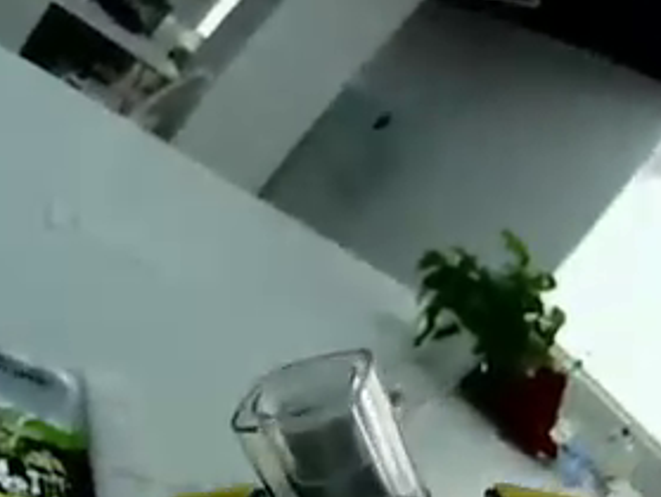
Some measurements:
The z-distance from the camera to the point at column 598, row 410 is 6.9ft.
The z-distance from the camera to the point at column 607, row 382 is 7.1ft.
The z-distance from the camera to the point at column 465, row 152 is 10.3ft.
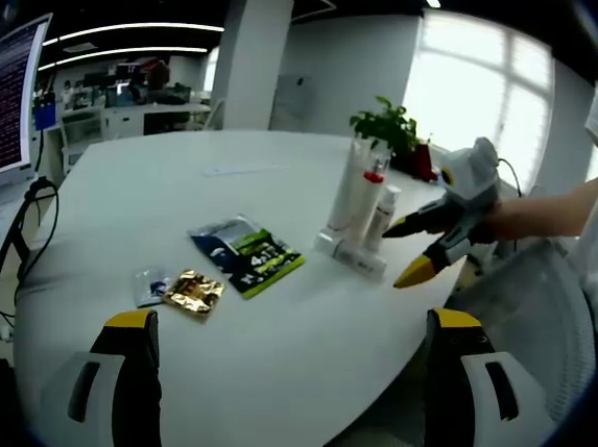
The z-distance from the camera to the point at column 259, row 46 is 7.2ft.
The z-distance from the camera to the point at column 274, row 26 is 6.9ft.
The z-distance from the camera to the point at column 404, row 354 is 0.7ft.
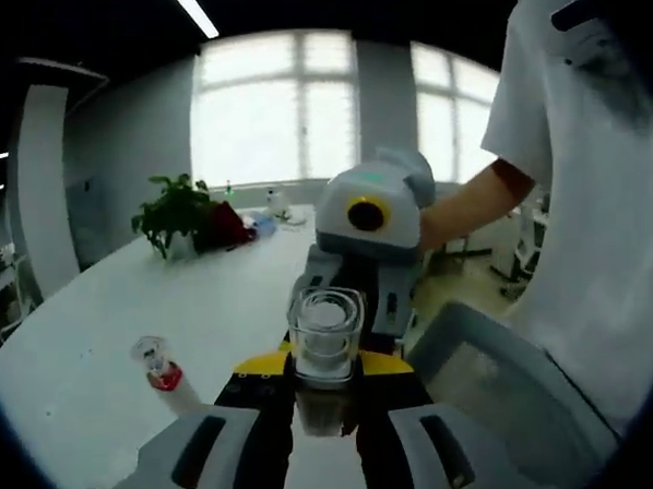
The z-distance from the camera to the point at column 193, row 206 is 2.6ft.
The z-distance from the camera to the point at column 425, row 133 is 7.4ft.
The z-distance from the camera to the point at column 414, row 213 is 0.5ft.
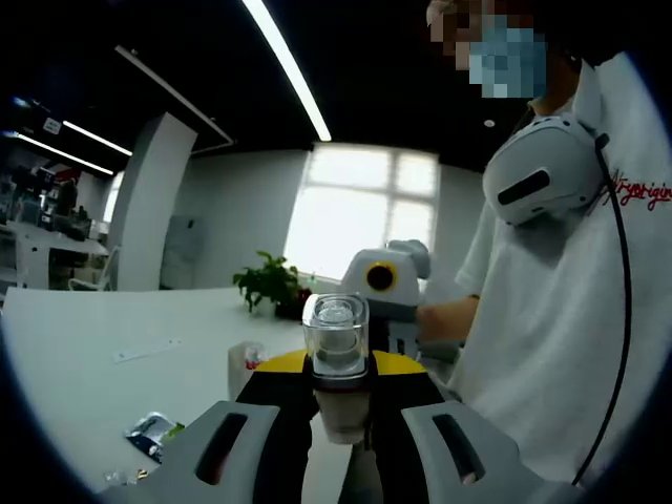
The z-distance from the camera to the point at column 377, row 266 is 0.6ft.
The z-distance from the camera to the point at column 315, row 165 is 9.5ft.
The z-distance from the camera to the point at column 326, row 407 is 0.3ft.
